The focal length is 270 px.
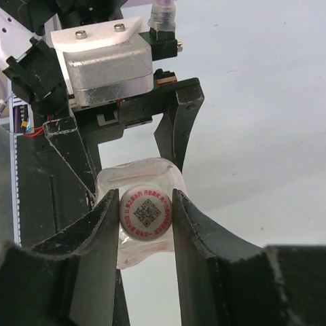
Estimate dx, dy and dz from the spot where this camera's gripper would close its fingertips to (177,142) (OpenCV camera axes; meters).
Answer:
(0.021, -0.035, 0.078)

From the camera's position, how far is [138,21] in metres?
0.141

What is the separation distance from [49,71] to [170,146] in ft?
0.959

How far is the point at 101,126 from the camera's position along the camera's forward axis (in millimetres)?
224

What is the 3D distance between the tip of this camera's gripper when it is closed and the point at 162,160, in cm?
6.8

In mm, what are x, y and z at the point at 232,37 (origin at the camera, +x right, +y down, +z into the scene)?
(162, -295, 628)

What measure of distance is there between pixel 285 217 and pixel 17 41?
0.513m

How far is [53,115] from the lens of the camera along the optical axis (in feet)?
1.661

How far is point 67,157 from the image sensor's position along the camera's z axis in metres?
0.197

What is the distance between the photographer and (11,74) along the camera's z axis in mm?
386

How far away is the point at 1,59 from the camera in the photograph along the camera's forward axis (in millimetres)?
369

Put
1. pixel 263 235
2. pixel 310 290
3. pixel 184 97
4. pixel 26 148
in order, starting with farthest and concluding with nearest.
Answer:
pixel 26 148
pixel 263 235
pixel 184 97
pixel 310 290

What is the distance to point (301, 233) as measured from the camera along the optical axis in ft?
1.507

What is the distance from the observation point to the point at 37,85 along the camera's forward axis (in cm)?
40.4

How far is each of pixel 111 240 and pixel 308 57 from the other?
68.4cm

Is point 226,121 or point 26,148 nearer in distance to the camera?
point 26,148

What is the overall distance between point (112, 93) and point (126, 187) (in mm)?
84

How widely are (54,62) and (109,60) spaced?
0.344 m

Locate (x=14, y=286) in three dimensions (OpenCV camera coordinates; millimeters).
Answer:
(-19, 16, 33)

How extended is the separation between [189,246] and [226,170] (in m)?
0.435

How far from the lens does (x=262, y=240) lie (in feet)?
1.479

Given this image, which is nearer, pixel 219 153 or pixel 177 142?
pixel 177 142

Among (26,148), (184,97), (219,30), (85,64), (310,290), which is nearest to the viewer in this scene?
(310,290)

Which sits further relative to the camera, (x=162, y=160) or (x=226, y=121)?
(x=226, y=121)

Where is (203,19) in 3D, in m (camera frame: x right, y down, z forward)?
(0.097, -0.348, 0.646)

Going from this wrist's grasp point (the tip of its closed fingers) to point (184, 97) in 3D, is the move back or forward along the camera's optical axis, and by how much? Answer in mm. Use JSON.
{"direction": "forward", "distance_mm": 42}

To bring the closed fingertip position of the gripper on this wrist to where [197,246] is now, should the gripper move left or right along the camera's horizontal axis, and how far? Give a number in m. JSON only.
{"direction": "right", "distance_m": 0.019}
